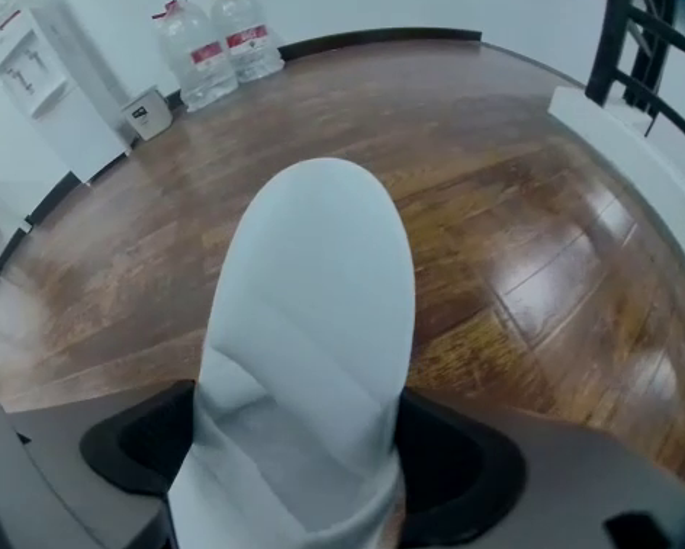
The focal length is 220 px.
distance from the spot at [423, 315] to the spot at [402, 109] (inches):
19.8
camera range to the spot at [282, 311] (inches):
3.8
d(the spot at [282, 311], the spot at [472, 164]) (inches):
16.1
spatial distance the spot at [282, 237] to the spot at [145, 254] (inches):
14.5
